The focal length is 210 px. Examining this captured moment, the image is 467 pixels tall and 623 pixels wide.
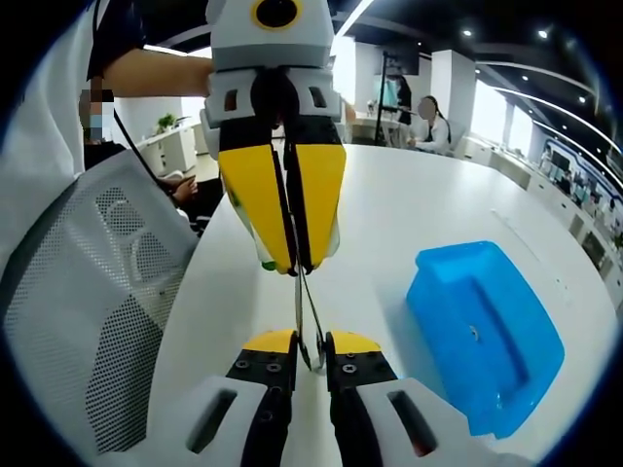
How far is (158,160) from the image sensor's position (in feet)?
8.16

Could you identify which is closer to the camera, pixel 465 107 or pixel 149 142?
pixel 149 142

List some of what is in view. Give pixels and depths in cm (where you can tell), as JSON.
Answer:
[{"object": "tweezers", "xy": [304, 309]}, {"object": "white table", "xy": [389, 214], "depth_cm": 30.4}]

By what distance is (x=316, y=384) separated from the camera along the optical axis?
0.12 m

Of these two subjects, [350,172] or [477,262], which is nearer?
[477,262]

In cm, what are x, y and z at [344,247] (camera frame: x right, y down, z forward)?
(3.5, 1.1, 24.1)

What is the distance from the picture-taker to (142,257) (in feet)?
0.58

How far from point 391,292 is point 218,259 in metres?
0.19

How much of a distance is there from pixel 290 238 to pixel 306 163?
0.03 meters

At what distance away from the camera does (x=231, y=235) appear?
257 millimetres

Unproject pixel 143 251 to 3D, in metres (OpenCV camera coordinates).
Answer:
(-0.201, 0.016, 0.181)

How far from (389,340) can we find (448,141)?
2258 millimetres

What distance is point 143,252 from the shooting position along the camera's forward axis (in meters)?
0.18

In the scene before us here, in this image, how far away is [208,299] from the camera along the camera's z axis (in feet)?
0.58

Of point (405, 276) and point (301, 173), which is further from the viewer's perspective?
point (405, 276)

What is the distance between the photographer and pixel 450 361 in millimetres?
107

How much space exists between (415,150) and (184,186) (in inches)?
78.14

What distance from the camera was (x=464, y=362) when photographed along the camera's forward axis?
91mm
